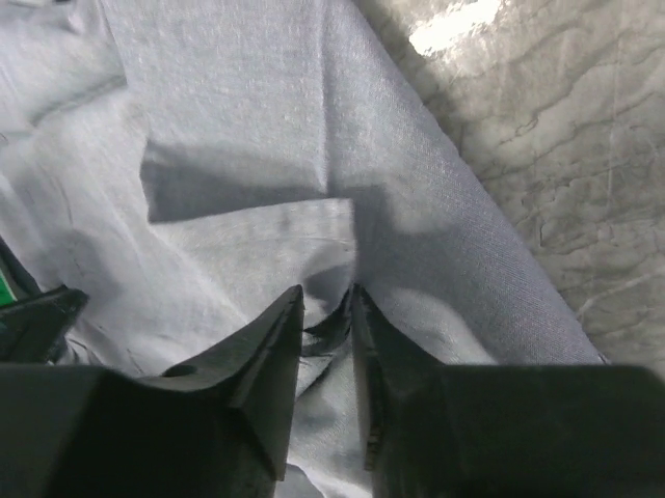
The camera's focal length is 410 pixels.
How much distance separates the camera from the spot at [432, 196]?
Its depth is about 12.1cm.
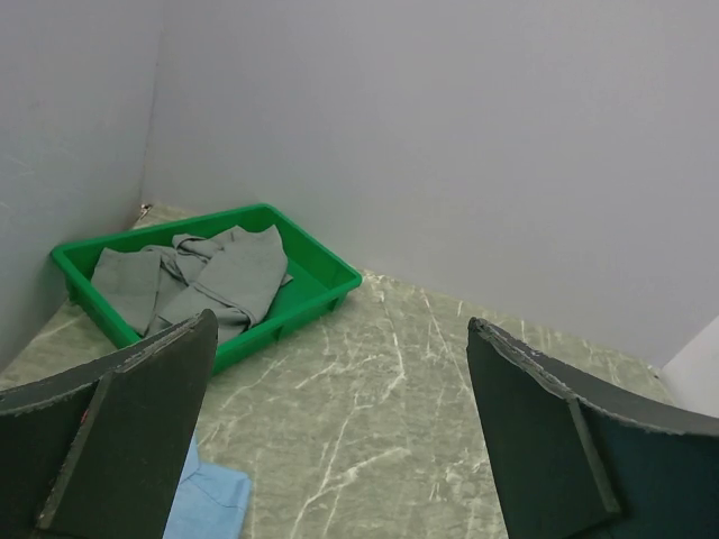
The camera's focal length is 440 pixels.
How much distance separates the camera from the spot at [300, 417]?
Its depth is about 54.7cm.
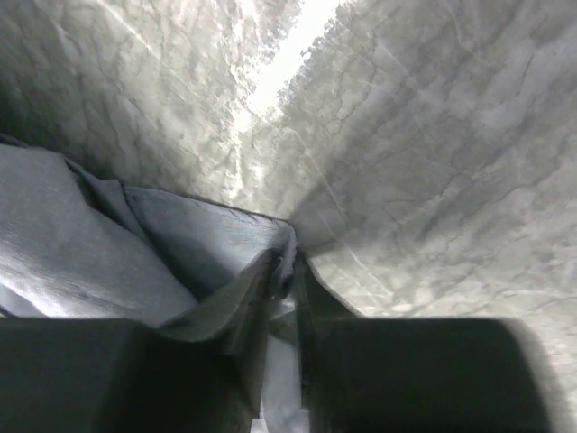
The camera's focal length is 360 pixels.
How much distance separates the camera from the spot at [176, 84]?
Its depth is about 11.5cm.
